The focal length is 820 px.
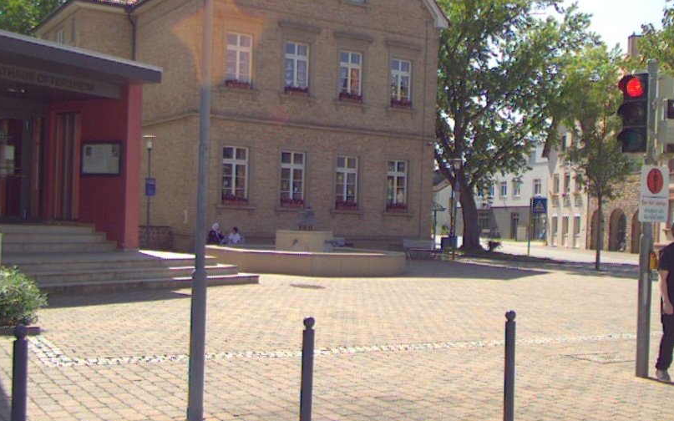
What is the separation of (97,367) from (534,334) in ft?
20.5

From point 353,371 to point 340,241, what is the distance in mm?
19402

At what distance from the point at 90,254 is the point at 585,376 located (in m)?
9.24

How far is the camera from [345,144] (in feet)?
109

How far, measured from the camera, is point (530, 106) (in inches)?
1644

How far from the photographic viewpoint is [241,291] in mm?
14489

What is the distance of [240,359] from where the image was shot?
8.36 meters

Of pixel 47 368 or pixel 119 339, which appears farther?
pixel 119 339

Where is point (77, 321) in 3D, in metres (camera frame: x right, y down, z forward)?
(-3.21, 1.31, 10.00)

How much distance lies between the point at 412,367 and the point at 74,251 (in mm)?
8565

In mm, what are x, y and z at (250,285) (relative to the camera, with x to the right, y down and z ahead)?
(-1653, 1377, 15665)

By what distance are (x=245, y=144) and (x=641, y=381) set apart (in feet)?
78.7

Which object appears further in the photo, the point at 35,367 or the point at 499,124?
the point at 499,124

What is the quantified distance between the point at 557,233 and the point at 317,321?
195 feet

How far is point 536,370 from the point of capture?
854 cm

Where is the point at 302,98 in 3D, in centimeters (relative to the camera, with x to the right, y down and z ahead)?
(-136, -420, 3222)

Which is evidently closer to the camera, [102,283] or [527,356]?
[527,356]

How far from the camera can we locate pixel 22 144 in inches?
727

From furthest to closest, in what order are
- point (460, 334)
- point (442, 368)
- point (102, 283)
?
point (102, 283)
point (460, 334)
point (442, 368)

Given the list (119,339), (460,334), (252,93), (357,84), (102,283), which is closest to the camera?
(119,339)

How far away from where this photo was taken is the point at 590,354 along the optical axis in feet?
32.4

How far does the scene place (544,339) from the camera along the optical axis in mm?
10806

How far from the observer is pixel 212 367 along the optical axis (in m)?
7.87
